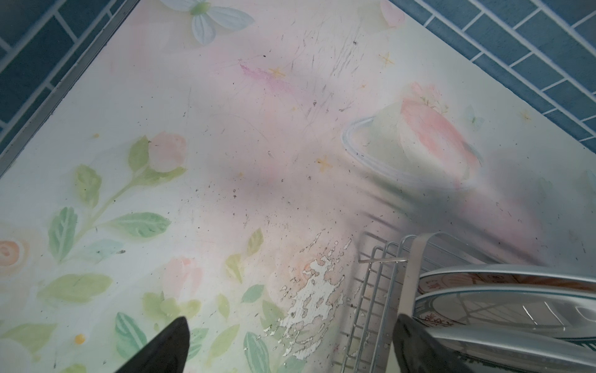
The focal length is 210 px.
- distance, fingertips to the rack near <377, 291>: 223 mm.
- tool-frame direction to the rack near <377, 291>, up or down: Down.
